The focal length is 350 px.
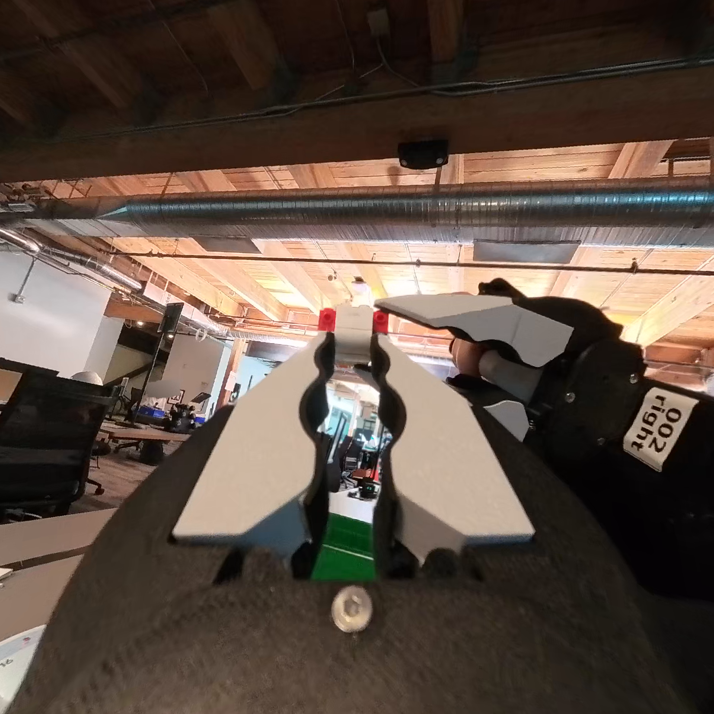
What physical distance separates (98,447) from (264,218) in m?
2.457

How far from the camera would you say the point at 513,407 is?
0.180m

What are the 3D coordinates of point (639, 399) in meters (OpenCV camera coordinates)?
(0.159, 0.025, 0.196)

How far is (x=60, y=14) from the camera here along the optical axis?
236.9 centimetres

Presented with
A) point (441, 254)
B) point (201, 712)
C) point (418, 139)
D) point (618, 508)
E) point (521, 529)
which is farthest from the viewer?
point (441, 254)

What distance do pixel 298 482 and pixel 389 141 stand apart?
266.2 cm

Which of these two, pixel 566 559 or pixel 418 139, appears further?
pixel 418 139

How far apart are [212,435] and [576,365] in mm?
180

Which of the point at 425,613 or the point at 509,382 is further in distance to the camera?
the point at 509,382

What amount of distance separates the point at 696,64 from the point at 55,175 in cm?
491.7

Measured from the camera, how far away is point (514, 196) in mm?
2305

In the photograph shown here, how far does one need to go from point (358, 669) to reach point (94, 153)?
4.288 metres

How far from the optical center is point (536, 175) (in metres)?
3.005

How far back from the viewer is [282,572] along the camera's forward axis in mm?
56

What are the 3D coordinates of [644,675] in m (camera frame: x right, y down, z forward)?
(0.039, 0.043, 0.045)

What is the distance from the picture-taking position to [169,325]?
3.315 m

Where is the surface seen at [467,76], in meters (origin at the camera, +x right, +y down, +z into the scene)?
(0.661, -1.667, 2.167)

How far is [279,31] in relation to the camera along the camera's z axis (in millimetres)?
2381

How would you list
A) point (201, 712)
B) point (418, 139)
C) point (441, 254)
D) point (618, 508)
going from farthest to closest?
point (441, 254) → point (418, 139) → point (618, 508) → point (201, 712)

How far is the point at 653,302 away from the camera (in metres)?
4.520

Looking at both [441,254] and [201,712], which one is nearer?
[201,712]

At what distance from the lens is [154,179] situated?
4.058 meters

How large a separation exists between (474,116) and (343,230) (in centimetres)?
116.4
